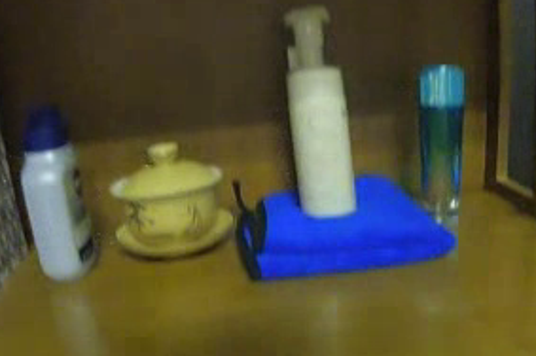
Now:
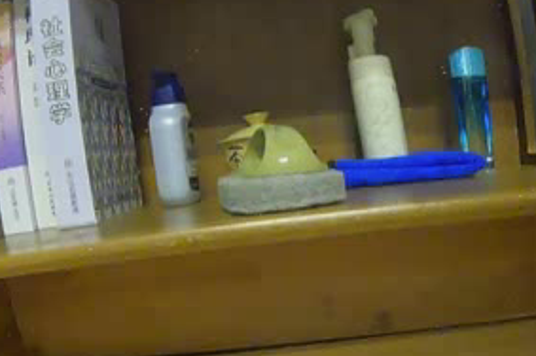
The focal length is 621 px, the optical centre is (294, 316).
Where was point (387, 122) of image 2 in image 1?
[332, 160]
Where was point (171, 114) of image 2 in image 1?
[50, 166]
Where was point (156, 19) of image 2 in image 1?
[32, 6]
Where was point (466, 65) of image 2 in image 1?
[442, 92]
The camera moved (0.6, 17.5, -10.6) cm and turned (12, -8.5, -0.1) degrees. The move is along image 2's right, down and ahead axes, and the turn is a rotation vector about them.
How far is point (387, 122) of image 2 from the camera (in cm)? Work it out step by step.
Match in image 1: (332, 160)
Lens distortion: too large to triangulate
Depth by eye ≈ 55.4 cm
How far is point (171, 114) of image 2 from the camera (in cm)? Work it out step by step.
Match in image 1: (50, 166)
Lens distortion: too large to triangulate
Depth by eye ≈ 51.0 cm
